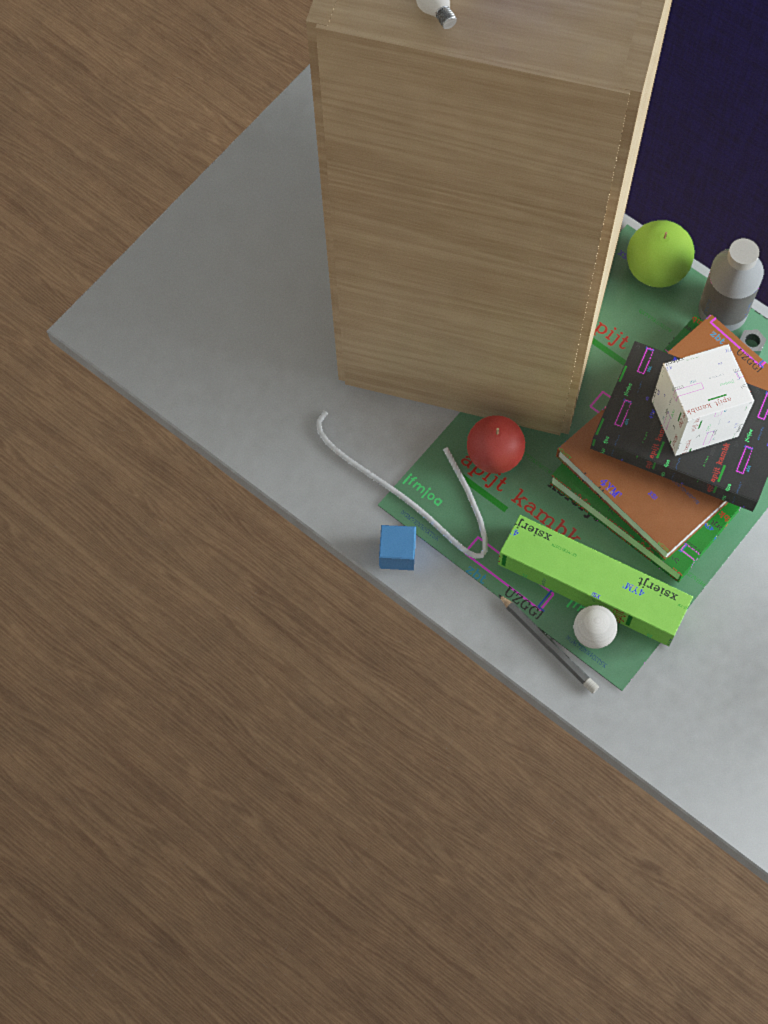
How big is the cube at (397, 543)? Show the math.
Real span ~ 4.4 cm
Opposite edges: (396, 569), (398, 526)
Span in the image = sqrt((398 - 396)**2 + (569 - 526)**2) = 43 px
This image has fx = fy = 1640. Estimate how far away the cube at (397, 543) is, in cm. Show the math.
Distance from the camera = focal length * real span / span in the image = 1640 * 4.4 / 43 = 167.8 cm
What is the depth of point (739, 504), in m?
1.648
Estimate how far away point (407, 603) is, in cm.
166.9
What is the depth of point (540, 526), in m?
1.654
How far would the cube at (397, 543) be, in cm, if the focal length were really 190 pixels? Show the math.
Distance from the camera = focal length * real span / span in the image = 190 * 4.4 / 43 = 19.4 cm
